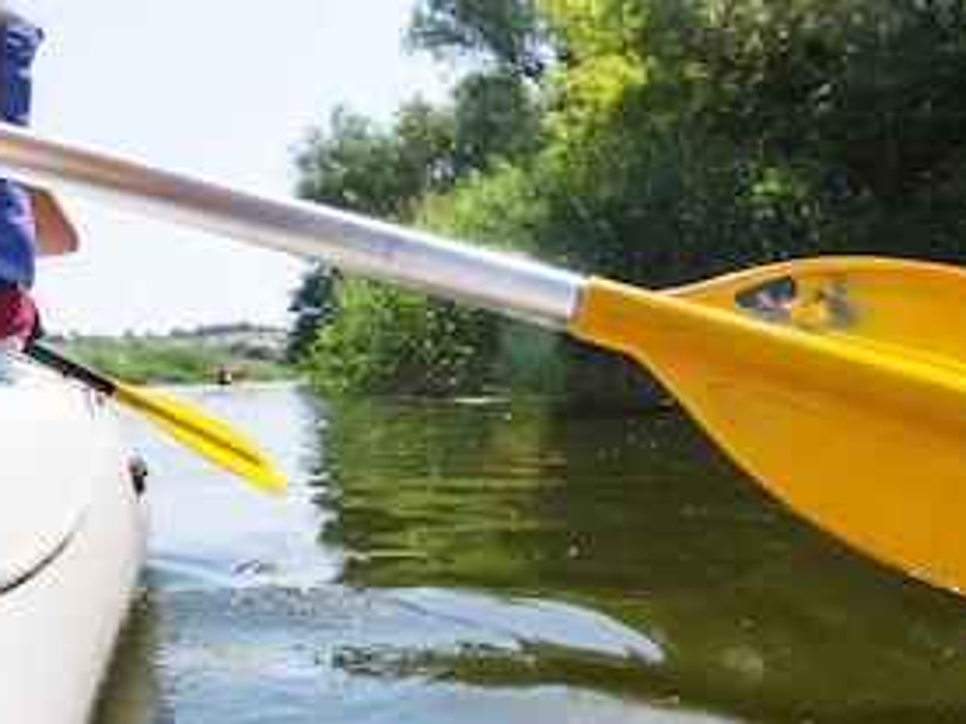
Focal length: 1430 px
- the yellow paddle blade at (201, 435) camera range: 2.97 m
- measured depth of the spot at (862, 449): 1.54 m
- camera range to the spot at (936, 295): 1.62 m
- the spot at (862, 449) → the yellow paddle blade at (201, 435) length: 1.78 m
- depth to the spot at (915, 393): 1.49 m
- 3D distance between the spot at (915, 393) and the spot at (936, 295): 0.19 m
